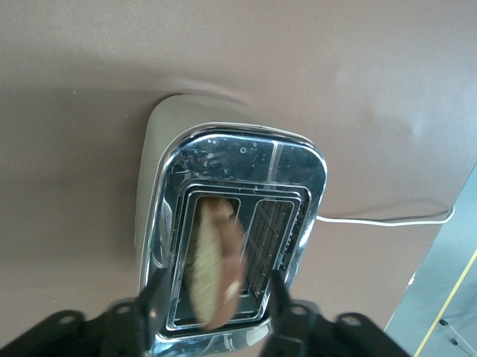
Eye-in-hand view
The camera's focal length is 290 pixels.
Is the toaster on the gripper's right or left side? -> Right.
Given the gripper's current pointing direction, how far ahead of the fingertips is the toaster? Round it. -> 9 centimeters.
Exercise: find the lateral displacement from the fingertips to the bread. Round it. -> Left by 1 centimeter.
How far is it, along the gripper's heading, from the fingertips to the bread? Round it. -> 7 centimeters.
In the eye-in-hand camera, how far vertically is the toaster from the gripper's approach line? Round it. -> Up by 6 centimeters.
